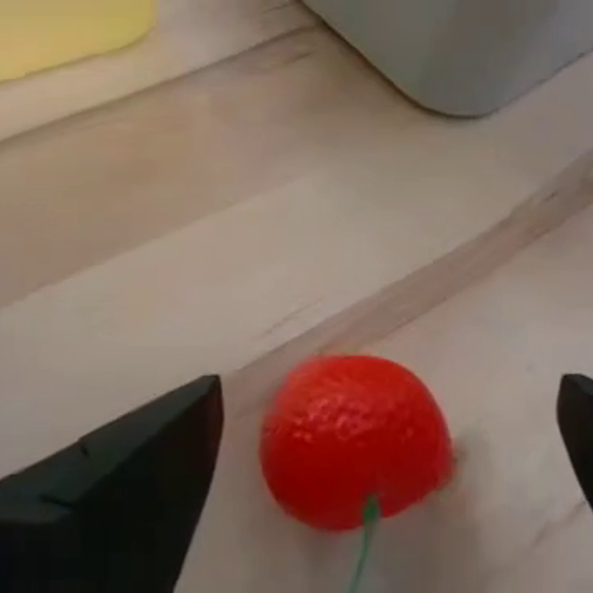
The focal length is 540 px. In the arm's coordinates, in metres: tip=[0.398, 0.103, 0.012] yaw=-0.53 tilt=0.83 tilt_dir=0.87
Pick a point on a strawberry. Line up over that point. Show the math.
Strawberry: at (354, 440)
Spot straight below the gripper: (394, 395)
Gap right in the picture ≈ -0.008 m
Gap up in the picture ≈ -0.010 m
Picture right, in the arm's axes = (cos(yaw), sin(yaw)) = (cos(-0.53), sin(-0.53)) = (0.863, -0.506)
Picture up, in the arm's axes = (-sin(yaw), cos(yaw)) = (0.506, 0.863)
Move = gap right · picture right + gap up · picture up = -0.008 · (0.863, -0.506) + (-0.010) · (0.506, 0.863) = (-0.012, -0.005) m
Target = tip + move = (0.398, 0.103) + (-0.012, -0.005) = (0.386, 0.098) m
Distance to move = √((-0.012)² + (-0.005)²) = 0.013 m
Lined up before moving (within 0.02 m)? 0.013 < 0.02, so yes
